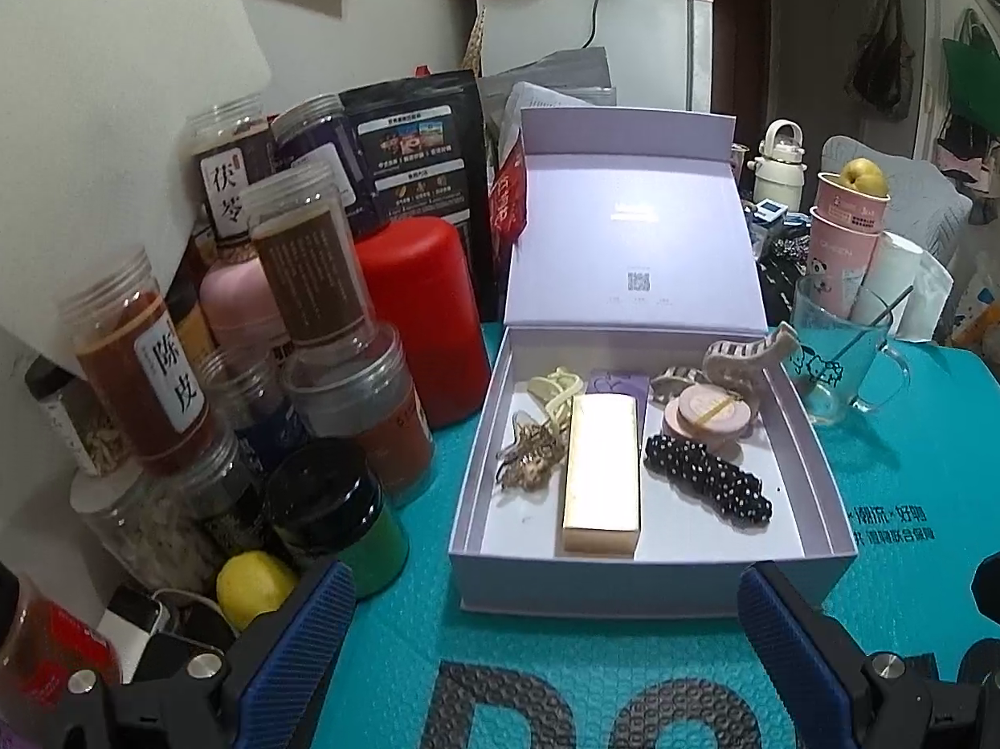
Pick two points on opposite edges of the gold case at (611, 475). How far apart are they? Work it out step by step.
True span ≈ 4.4 cm
Edges: (566, 473), (640, 477)
Span in pixels = √((640 − 566)² + (477 − 473)²) = 74 px
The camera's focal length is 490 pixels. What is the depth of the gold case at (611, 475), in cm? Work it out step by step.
Depth = focal length × true span ÷ span in pixels = 490 × 4.4 ÷ 74 = 29.1 cm
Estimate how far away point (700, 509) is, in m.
0.319
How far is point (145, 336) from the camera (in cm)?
18.0
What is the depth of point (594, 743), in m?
0.210
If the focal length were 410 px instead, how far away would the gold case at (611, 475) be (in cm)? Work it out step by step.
Depth = focal length × true span ÷ span in pixels = 410 × 4.4 ÷ 74 = 24.4 cm
